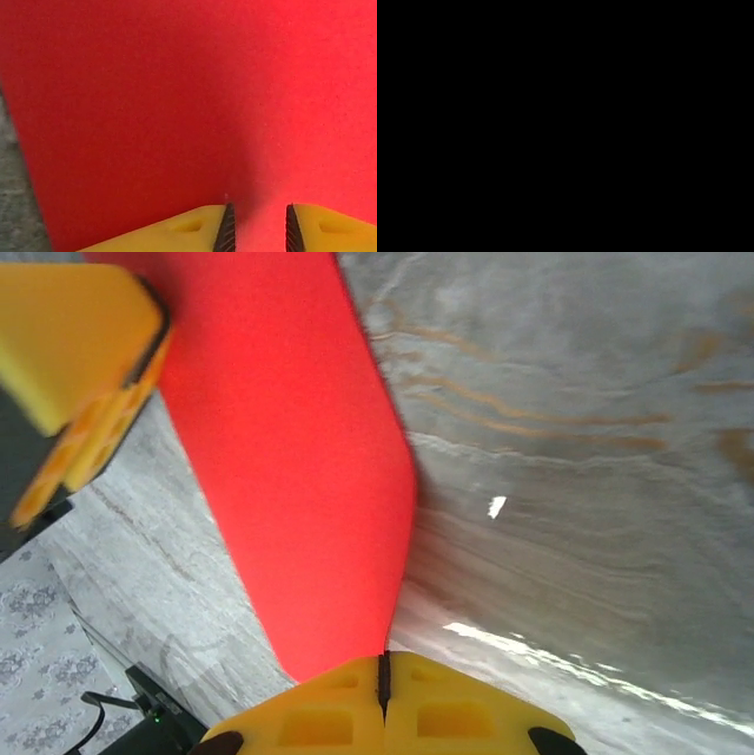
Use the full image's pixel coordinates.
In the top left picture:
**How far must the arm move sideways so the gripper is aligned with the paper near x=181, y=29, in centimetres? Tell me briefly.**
Should be 1.4 cm to the left.

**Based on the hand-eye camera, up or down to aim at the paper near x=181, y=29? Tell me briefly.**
Go up.

